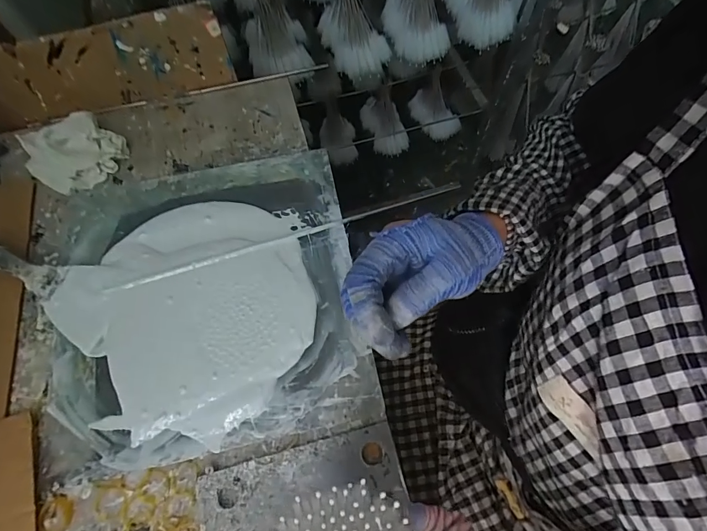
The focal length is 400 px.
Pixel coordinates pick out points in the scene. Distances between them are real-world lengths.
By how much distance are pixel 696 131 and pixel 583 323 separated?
11.9cm

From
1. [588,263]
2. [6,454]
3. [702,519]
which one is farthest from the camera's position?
[6,454]

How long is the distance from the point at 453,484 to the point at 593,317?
0.298 m

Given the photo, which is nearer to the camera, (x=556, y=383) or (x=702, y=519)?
(x=702, y=519)

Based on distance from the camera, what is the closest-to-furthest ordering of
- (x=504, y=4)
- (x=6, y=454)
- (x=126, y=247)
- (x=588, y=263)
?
(x=588, y=263) < (x=6, y=454) < (x=126, y=247) < (x=504, y=4)

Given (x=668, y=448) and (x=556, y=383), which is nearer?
(x=668, y=448)

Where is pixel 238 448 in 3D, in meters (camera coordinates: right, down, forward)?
(-0.113, 0.181, 0.396)

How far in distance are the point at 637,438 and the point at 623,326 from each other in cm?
5.8

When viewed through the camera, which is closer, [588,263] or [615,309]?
[615,309]

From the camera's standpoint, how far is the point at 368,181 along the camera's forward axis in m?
1.283

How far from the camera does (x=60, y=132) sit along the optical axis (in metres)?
0.495

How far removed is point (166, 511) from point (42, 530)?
0.109m

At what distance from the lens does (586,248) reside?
0.844 feet

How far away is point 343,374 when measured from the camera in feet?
1.383

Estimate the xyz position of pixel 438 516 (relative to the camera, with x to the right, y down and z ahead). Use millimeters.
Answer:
(62, 182, 289)

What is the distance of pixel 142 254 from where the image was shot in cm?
47.1

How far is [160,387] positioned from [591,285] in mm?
400

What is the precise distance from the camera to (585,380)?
0.859 feet

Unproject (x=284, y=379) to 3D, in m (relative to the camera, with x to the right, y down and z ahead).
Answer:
(-0.073, 0.119, 0.421)

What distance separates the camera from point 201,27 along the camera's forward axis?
1.688ft

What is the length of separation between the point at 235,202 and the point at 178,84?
213mm

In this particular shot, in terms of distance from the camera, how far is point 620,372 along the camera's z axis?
8.58 inches

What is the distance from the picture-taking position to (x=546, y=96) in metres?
1.309
